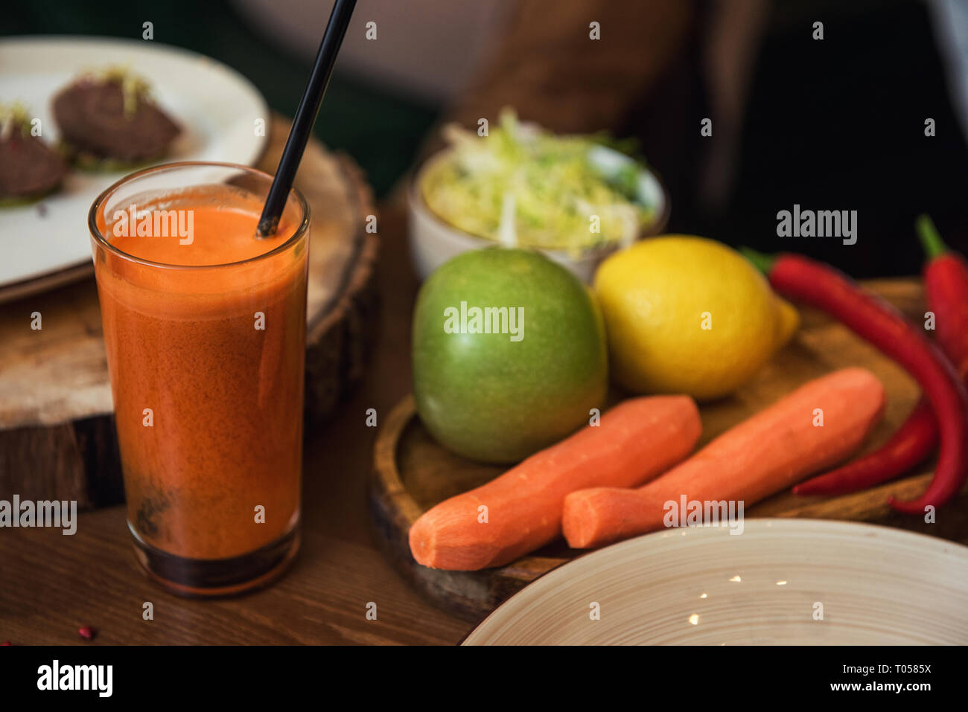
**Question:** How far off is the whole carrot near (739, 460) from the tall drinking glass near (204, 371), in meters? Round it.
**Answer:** Approximately 0.20 meters.

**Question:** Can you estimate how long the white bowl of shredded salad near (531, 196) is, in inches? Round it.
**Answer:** Roughly 5 inches at its longest.

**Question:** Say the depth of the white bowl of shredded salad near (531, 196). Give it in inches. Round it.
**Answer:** Somewhere near 25 inches.

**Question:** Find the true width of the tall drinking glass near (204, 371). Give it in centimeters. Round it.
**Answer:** It's about 6 centimeters across.

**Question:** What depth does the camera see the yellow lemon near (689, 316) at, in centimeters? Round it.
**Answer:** The camera is 54 centimeters from the yellow lemon near (689, 316).

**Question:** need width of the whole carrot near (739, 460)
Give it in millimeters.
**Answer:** Around 29 millimeters, I'd say.

